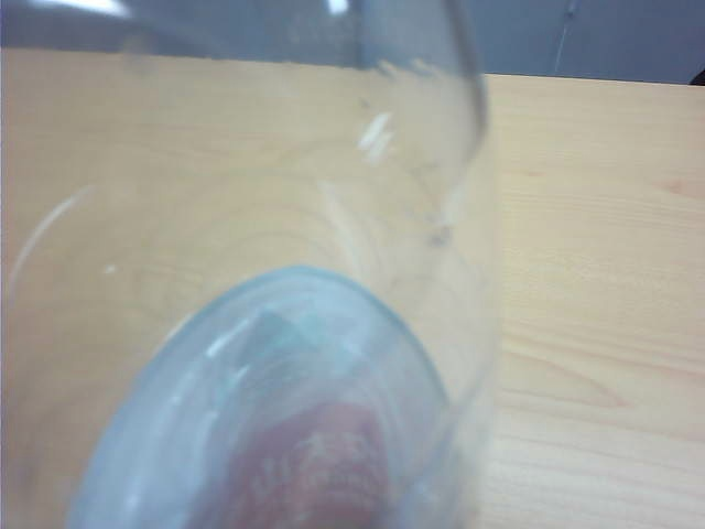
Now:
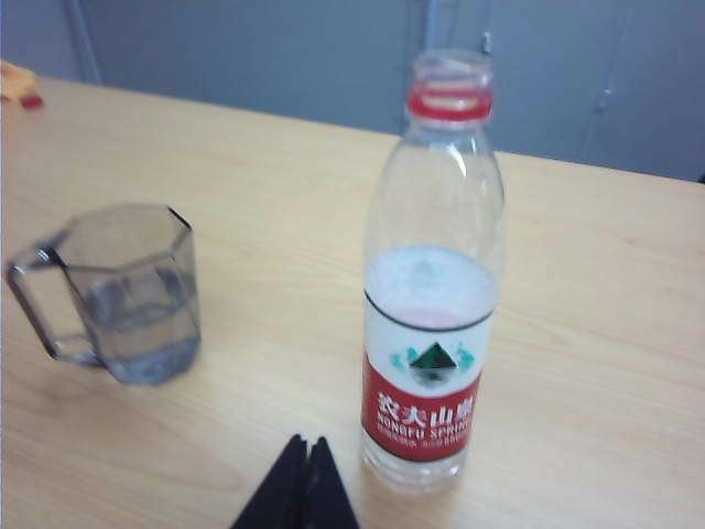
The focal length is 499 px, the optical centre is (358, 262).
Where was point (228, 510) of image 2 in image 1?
out of view
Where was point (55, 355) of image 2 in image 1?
out of view
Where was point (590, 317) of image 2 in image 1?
[643, 338]
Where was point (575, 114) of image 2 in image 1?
[542, 22]
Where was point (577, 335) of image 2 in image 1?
[630, 380]
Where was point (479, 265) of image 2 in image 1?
moved
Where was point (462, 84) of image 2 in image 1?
out of view
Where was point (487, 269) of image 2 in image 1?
moved
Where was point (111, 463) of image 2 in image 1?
out of view
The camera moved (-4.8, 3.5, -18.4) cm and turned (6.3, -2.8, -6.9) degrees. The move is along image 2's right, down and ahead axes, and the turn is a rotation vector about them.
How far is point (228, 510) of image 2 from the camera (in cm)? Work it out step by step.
In image 1: out of view, so can't triangulate
Estimated depth: about 27.5 cm
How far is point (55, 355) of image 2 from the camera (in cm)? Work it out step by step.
In image 1: out of view, so can't triangulate
Estimated depth: about 33.3 cm
